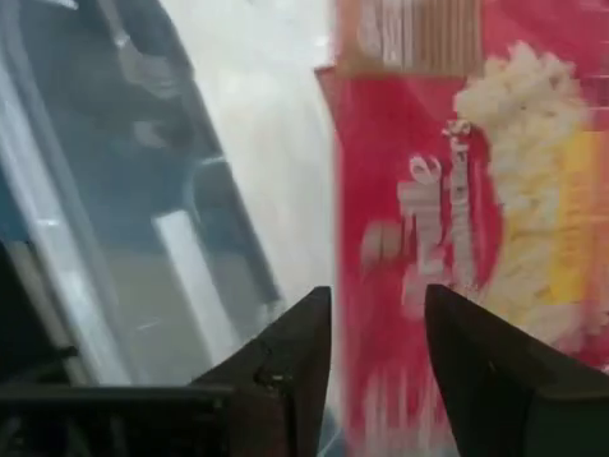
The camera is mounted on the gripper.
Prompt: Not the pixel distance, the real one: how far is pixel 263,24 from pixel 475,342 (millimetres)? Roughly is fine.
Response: 213 mm

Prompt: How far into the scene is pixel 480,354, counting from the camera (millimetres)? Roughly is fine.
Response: 70 mm

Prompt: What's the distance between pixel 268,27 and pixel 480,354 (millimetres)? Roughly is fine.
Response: 212 mm

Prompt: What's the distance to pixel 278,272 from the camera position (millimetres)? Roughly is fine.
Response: 262 mm

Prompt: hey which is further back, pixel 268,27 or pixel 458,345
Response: Pixel 268,27

